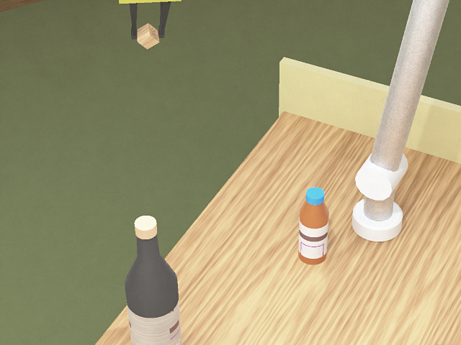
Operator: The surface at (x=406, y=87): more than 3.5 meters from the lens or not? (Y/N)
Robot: N.
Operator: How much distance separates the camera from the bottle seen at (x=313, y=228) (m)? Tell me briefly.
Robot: The bottle seen at (x=313, y=228) sits about 1.7 meters away.
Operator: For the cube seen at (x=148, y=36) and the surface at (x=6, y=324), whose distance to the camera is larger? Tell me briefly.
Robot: The surface at (x=6, y=324) is more distant.
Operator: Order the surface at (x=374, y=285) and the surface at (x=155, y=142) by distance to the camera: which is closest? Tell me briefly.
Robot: the surface at (x=374, y=285)
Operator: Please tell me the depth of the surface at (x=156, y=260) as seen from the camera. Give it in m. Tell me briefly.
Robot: Maybe 1.5 meters.
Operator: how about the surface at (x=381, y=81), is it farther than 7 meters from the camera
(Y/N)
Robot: N.
